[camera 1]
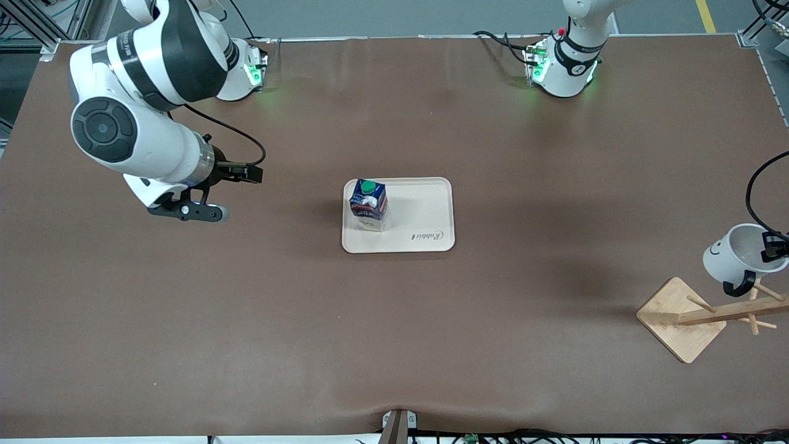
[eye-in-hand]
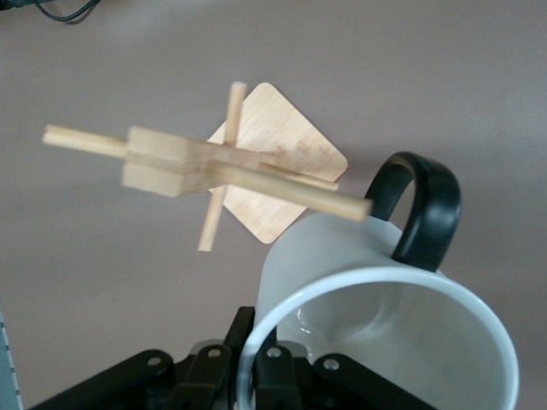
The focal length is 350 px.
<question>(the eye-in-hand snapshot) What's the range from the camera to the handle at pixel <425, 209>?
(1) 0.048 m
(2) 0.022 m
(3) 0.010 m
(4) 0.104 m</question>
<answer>4</answer>
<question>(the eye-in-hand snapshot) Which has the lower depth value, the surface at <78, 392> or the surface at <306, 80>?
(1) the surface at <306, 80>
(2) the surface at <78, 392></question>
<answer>2</answer>
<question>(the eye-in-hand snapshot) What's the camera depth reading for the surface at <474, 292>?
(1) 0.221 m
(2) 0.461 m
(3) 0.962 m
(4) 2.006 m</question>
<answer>2</answer>
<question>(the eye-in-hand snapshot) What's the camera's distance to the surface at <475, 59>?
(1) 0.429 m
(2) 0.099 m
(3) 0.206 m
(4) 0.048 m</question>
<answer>1</answer>
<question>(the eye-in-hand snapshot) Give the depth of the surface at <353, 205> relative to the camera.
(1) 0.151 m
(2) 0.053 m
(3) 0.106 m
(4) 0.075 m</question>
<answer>1</answer>
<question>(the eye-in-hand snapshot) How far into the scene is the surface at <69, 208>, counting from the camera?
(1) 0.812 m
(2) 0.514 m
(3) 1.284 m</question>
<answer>2</answer>
